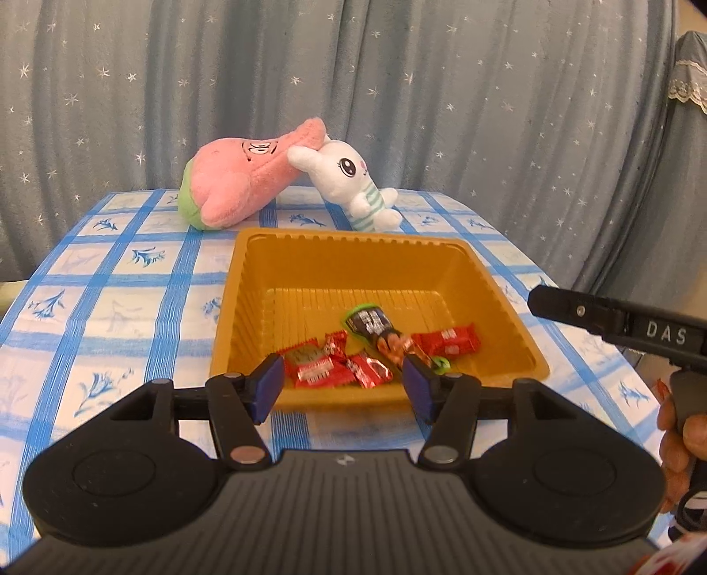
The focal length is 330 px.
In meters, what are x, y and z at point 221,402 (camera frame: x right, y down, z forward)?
(-0.034, 0.033, 0.081)

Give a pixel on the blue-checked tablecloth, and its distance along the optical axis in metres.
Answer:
(111, 283), 0.333 metres

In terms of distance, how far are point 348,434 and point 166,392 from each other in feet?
0.629

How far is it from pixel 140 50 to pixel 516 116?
2.886ft

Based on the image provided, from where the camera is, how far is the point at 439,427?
71mm

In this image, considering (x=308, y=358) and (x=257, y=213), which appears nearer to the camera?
(x=308, y=358)

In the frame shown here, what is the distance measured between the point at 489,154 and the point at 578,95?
431mm

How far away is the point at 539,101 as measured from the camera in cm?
72.4

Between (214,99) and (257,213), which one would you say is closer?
(257,213)

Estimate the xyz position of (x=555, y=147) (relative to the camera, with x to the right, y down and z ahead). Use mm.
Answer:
(671, -422, 832)

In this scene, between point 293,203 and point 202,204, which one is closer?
point 202,204

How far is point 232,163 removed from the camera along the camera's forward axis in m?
0.417

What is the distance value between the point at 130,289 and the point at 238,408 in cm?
34.2

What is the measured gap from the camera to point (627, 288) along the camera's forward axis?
3.053ft

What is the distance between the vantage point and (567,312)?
0.151 meters

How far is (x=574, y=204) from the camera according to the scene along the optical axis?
0.915m

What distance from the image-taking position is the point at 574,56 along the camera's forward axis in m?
0.633

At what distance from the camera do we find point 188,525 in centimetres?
3.8
